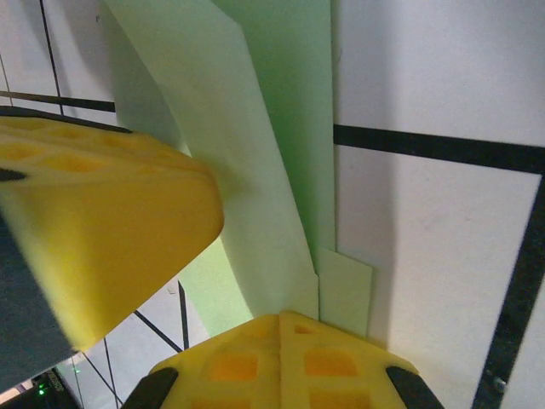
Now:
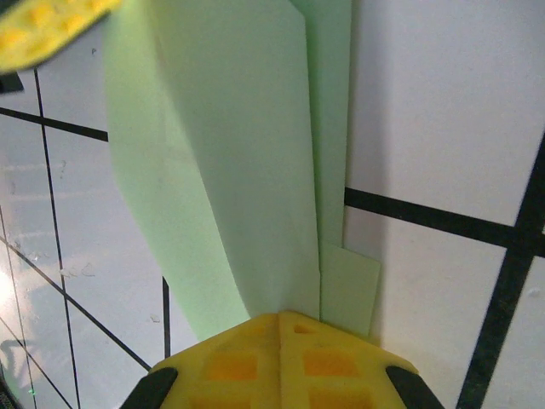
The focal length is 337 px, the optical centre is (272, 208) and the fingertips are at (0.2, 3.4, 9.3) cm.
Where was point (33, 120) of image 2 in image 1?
[52, 101]
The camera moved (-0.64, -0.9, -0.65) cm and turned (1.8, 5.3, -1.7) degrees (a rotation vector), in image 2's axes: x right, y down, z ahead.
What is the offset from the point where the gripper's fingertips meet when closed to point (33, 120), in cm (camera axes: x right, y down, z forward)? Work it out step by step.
Match in image 1: (52, 101)
Lens distortion: small
Without the rotation = (52, 101) rotated by (-1.8, -5.3, 1.7) degrees = (11, 98)
Parallax in x = 11 - 33 = -22 px
Pixels from centre = 11 - 272 = -261 px
Depth = (focal length · move right - pixels from centre · move ahead) / parallax = (337 · (-0.64) - (-261) · (-0.65)) / (-22) = (-215.68 - 169.65) / (-22) = -385.33 / (-22) = 17.5 cm
Right of the camera = (x - centre x) · depth / focal length = (33 - 272) · 17.5 / 337 = -12.4 cm
Down from the camera = (y - centre y) · depth / focal length = (120 - 208) · 17.5 / 337 = -4.6 cm
Offset = (right, down, depth) - fingertips = (-12.4, -4.6, 17.5) - (0.2, 3.4, 9.3) = (-12.6, -8.0, 8.2) cm
Between the fingers? no
